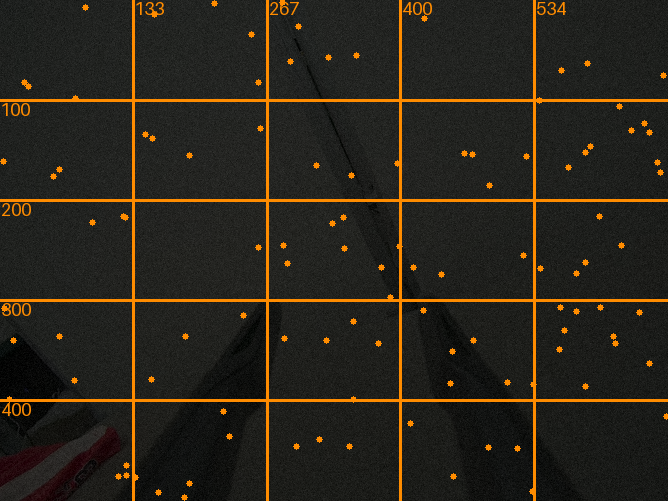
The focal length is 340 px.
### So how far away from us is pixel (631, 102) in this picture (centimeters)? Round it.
About 55 centimetres.

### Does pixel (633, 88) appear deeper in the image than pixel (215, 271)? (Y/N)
N.

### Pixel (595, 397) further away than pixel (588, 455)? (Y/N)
Y.

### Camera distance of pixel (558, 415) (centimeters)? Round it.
About 22 centimetres.

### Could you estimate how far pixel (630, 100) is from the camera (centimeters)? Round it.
About 55 centimetres.

